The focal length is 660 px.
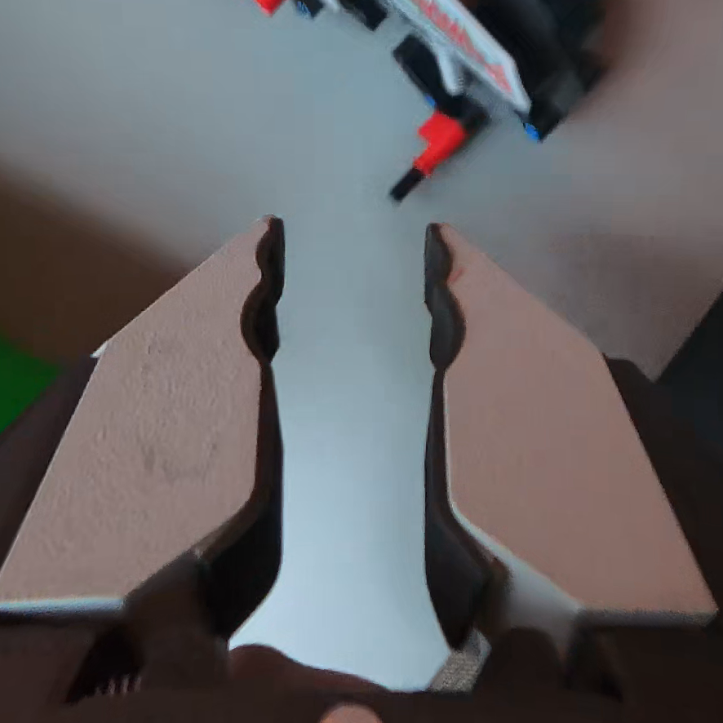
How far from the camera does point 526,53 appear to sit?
149mm

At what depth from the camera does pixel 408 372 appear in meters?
0.200

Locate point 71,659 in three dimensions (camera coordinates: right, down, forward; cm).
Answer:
(-2.6, 2.6, 6.2)

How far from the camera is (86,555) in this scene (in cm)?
7.0

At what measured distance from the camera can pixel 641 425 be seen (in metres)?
0.085

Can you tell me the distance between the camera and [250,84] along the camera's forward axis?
200 mm

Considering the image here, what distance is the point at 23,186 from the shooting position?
8.39 inches

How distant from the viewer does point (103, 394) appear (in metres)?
0.088

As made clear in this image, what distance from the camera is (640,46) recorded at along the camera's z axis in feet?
0.599

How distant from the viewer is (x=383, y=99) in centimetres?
19.4

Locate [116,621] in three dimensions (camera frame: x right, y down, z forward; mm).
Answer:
(-24, 24, 66)
